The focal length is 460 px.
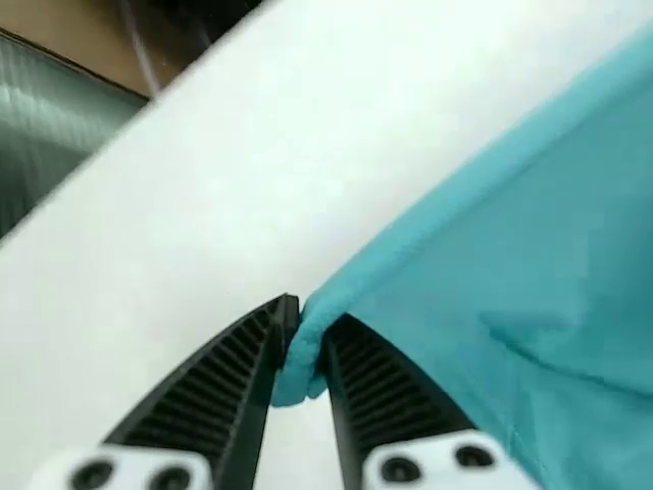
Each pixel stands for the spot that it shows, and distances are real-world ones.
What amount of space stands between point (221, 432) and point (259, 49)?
32.2cm

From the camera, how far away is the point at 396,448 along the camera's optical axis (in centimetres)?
7.6

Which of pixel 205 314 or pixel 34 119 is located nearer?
pixel 205 314

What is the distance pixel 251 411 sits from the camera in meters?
0.096

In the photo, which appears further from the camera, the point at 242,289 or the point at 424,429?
the point at 242,289

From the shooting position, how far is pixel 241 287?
0.318 metres

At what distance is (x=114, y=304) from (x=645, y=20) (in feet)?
1.304

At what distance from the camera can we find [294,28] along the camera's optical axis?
33.8 cm

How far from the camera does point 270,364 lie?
114 millimetres

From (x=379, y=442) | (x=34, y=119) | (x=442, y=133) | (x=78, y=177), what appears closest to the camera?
(x=379, y=442)

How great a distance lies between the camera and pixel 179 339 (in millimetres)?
336

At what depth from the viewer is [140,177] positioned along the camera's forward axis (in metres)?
0.389

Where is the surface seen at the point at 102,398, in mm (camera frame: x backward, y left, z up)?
(-367, 177, -123)

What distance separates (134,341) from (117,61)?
1155 millimetres

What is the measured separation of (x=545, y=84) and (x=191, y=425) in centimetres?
24.6

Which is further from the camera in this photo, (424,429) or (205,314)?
(205,314)

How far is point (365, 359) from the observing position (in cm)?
10.5

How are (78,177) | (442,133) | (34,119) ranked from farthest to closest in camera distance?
1. (34,119)
2. (78,177)
3. (442,133)

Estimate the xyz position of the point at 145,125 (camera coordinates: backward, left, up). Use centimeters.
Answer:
(-39.7, 15.5, 10.2)

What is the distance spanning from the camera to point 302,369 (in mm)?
124

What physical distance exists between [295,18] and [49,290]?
319mm

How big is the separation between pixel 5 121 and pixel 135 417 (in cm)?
105.8

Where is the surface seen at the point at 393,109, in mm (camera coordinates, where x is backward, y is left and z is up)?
(-289, -42, 84)
